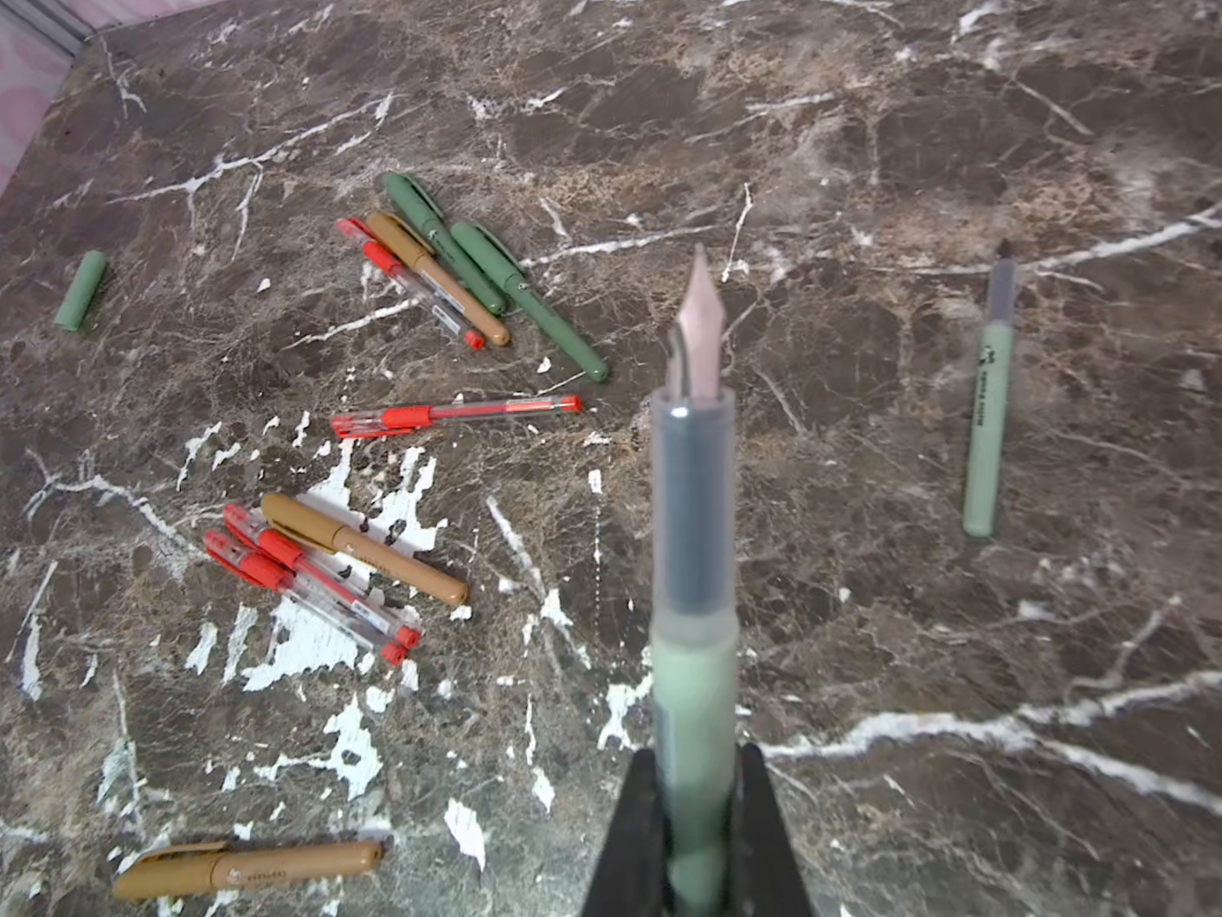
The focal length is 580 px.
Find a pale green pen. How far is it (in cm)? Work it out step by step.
Location: (996, 345)
Edge pixels: (978, 537), (1006, 240)
Apparent span = √((1006 - 978)² + (537 - 240)²) = 298 px
Physical span ≈ 12.2 cm
Distance = focal length · physical span / apparent span = 580 · 12.2 / 298 = 23.7 cm
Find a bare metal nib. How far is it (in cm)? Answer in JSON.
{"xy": [696, 366], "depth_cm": 6.2}
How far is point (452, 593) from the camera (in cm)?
27.5
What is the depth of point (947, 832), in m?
0.203
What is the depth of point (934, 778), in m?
0.208
